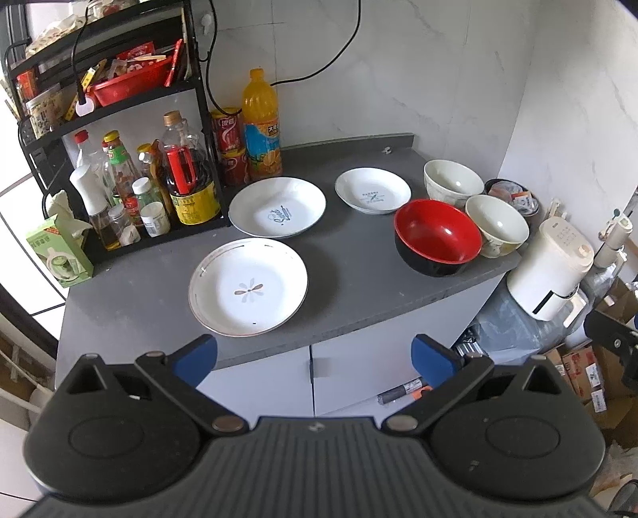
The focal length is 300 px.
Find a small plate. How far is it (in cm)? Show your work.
Pixel: (373, 190)
Edge pixels: (335, 191), (411, 191)
Span in the image = 411 - 335 = 76 px
Actual span ≈ 17.6 cm
Distance = focal length × actual span / span in the image = 300 × 17.6 / 76 = 69.5 cm
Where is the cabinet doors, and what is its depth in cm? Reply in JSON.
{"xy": [351, 375], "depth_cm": 70.0}
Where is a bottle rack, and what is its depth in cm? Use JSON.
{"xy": [149, 108], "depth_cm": 53.8}
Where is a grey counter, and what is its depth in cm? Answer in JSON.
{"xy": [351, 262], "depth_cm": 55.0}
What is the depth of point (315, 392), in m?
0.71
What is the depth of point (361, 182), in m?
0.71
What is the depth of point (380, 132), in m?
0.81
